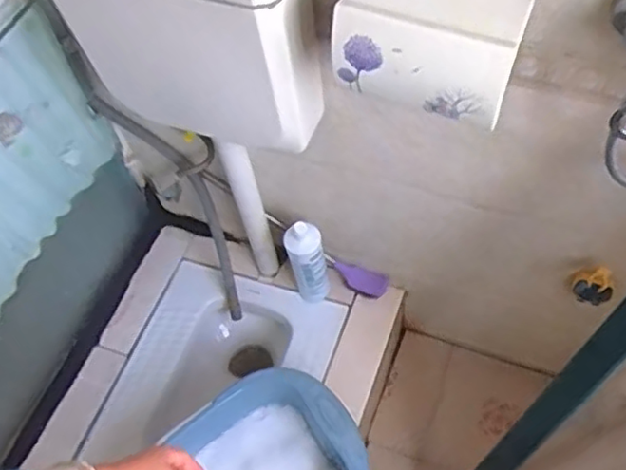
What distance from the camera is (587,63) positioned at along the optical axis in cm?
77.0

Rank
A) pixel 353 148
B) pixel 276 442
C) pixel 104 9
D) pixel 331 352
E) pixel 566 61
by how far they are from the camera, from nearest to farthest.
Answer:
1. pixel 566 61
2. pixel 104 9
3. pixel 353 148
4. pixel 276 442
5. pixel 331 352

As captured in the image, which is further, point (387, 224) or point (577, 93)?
point (387, 224)

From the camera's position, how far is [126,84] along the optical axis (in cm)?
101.5

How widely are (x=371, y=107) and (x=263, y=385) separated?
592 mm

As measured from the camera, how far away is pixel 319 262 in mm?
1345

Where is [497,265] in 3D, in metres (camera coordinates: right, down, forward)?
(0.382, 0.063, 1.297)

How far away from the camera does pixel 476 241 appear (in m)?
1.267

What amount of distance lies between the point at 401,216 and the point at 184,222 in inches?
22.36

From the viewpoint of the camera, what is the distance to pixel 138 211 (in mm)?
1491

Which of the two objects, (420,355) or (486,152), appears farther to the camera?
(420,355)

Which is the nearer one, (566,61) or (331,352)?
(566,61)

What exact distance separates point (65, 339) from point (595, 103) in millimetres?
1106

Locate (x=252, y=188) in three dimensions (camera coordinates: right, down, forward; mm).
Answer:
(-117, -91, 1279)

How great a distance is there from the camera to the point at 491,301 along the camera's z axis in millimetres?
1384

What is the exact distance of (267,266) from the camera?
1.493m

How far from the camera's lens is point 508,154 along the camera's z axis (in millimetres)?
975

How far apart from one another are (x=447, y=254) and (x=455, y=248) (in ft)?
0.107

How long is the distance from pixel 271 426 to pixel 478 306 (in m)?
0.529

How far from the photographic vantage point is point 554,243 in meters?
1.147

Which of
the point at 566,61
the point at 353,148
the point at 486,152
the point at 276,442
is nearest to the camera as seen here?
the point at 566,61

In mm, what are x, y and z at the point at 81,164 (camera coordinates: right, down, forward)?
(-451, -137, 1296)

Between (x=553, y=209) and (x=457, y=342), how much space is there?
0.565m
